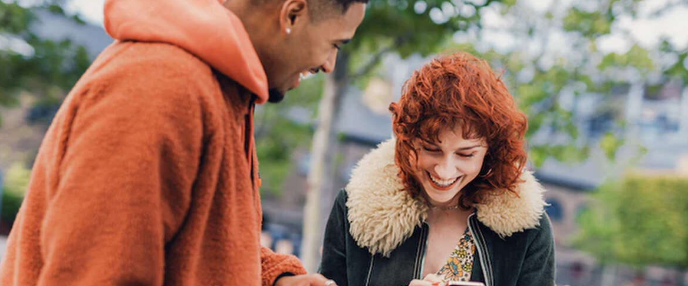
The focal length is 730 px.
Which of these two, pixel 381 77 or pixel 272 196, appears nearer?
pixel 381 77

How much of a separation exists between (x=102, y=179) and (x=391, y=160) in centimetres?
143

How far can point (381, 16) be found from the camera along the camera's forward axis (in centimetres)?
650

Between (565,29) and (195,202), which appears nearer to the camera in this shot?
(195,202)

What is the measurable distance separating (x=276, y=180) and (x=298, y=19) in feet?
91.8

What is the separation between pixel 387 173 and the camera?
2.48 m

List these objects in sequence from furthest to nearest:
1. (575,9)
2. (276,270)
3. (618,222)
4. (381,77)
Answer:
1. (618,222)
2. (381,77)
3. (575,9)
4. (276,270)

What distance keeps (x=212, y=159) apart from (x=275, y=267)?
0.61 meters

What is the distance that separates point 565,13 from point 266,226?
14.2 metres

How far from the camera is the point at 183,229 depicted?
1.33 meters

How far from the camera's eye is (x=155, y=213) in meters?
1.22

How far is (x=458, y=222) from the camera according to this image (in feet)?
8.11

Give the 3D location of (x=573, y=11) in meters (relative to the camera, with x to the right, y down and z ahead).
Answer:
(3.67, -2.11, 11.59)

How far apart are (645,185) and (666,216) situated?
1.90 m

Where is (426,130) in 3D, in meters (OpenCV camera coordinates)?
(0.26, -0.04, 2.28)

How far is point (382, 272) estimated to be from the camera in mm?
2380

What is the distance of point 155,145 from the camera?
3.96ft

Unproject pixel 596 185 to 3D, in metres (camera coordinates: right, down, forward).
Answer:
(16.39, 2.78, 46.89)

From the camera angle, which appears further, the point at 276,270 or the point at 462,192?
the point at 462,192

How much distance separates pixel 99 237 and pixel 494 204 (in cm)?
150

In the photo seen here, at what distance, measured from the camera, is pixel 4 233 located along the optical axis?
23.3 m

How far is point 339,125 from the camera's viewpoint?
28.1 feet

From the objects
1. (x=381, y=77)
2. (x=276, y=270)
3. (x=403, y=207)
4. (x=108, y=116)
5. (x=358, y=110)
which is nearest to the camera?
(x=108, y=116)
